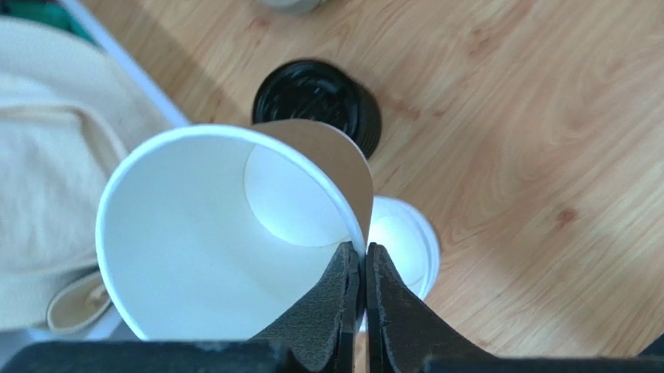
I want to know how far the paper cup near <208, 249> is from the camera. (Unit: inches) Just the number.
Answer: 7.6
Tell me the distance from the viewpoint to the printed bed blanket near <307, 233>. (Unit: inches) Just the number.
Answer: No printed bed blanket visible
